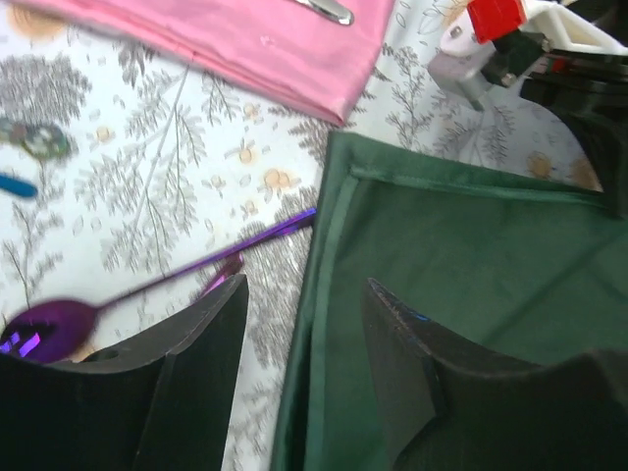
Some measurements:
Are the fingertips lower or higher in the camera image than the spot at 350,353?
higher
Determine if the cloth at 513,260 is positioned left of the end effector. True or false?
false
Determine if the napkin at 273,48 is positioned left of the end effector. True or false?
true
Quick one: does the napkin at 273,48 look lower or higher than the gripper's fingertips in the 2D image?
higher
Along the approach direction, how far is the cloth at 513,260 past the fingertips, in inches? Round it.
3 inches
